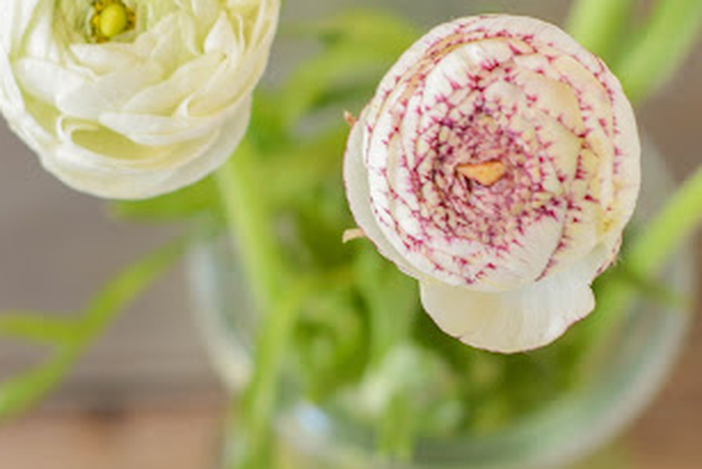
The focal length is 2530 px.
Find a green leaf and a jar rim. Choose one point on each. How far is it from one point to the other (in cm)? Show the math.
Green leaf: pixel (60, 339), depth ≈ 46.8 cm
Jar rim: pixel (515, 438), depth ≈ 46.8 cm
Offset across the image ≈ 8.6 cm
Depth offset = 46.8 - 46.8 = 0.0 cm
Distance = √(offset across the image² + depth offset²) = √(8.6² + 0.0²) = 8.6 cm
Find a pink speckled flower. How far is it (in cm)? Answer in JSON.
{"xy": [497, 177], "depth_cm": 32.9}
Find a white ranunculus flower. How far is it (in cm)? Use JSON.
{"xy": [126, 26], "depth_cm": 35.0}
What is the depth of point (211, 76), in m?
0.35
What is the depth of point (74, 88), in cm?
34.6
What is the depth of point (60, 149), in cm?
35.1
